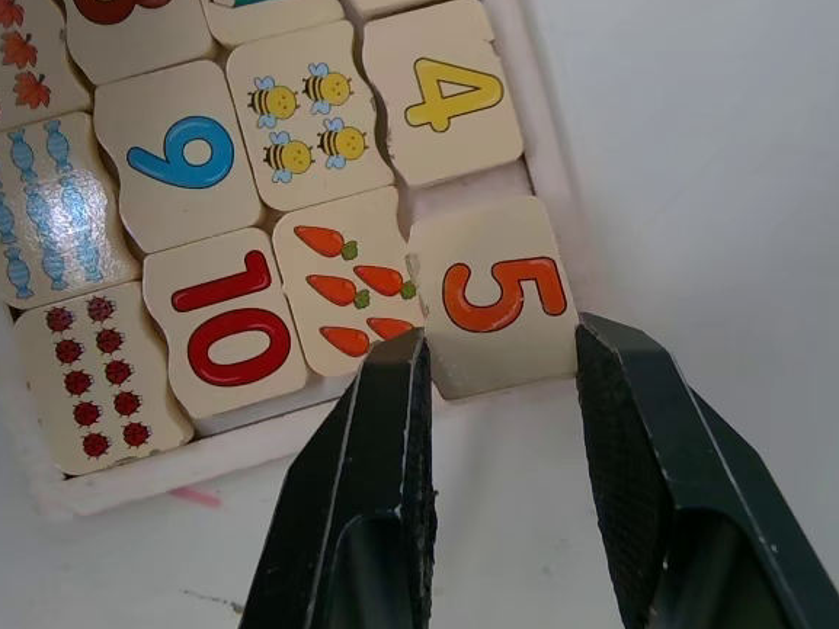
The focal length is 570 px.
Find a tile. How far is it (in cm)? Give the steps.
Position in the image: (169, 132)
Endpoints: (151, 75), (199, 238)
Size in pixels = sqrt((199 - 151)**2 + (238 - 75)**2) = 170 px
Real size ~ 3.4 cm
Depth = focal length * real size / size in pixels = 570 * 3.4 / 170 = 11.4 cm
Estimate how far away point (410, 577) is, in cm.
6.5
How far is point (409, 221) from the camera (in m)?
0.119
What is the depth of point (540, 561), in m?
0.126
